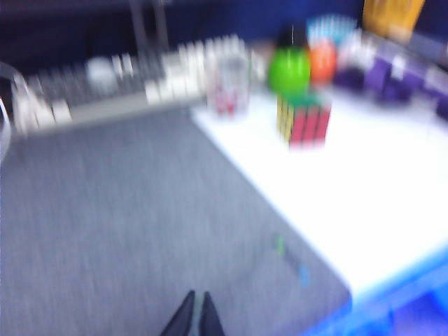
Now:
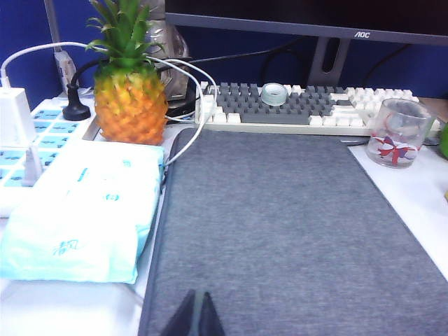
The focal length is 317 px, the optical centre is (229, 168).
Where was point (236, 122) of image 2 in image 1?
[66, 118]
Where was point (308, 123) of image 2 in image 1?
[144, 98]
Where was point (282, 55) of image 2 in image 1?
[102, 36]
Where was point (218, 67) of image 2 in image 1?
[35, 65]
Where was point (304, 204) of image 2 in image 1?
[146, 178]
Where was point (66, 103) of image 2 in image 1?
out of view
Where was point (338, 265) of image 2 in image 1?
[179, 224]
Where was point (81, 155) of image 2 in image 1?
out of view
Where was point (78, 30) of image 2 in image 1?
out of view
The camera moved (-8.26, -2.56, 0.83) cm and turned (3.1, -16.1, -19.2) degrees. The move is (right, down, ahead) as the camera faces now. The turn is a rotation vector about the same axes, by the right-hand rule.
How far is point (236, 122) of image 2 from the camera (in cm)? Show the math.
In image 1: (66, 118)
Lens distortion: small
Corrected for the turn = (66, 118) rotated by (-3.1, 16.1, 19.2) degrees = (186, 107)
Disparity in x = 186 - 236 = -50 px
Pixels from centre = 186 - 229 = -43 px
Depth = (focal length * move right - pixels from centre * move ahead) / disparity = (317 * (-8.26) - (-43) * 0.83) / (-50) = (-2618.42 - (-35.69)) / (-50) = -2582.73 / (-50) = 51.7 cm
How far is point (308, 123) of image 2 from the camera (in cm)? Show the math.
In image 1: (144, 98)
Lens distortion: small
Corrected for the turn = (144, 98) rotated by (-3.1, 16.1, 19.2) degrees = (258, 108)
Disparity in x = 258 - 308 = -50 px
Pixels from centre = 258 - 229 = 29 px
Depth = (focal length * move right - pixels from centre * move ahead) / disparity = (317 * (-8.26) - 29 * 0.83) / (-50) = (-2618.42 - 24.07) / (-50) = -2642.49 / (-50) = 52.8 cm
